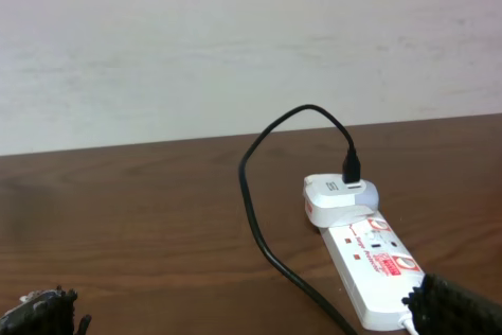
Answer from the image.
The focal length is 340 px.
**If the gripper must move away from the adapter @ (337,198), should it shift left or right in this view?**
left

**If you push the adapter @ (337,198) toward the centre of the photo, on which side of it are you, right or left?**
right

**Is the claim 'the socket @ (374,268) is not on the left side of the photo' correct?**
yes

